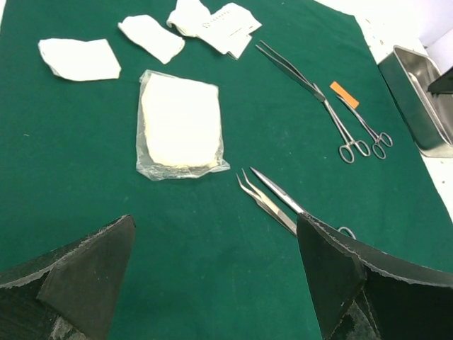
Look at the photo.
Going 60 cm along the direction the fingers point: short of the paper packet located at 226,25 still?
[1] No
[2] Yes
1

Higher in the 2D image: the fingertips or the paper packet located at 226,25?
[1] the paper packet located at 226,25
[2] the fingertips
1

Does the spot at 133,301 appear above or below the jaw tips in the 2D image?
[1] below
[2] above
1

